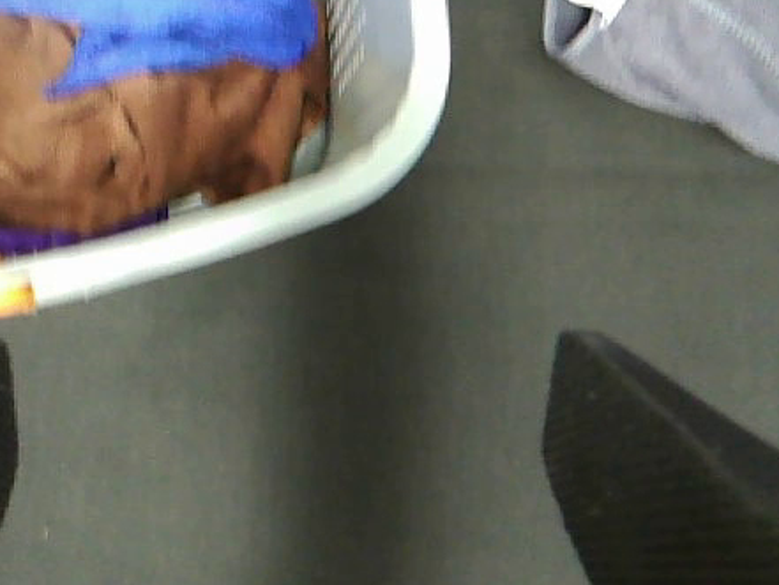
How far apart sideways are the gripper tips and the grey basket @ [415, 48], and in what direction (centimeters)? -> 4 cm to the right
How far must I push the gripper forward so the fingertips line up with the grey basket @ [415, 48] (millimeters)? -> 130 mm
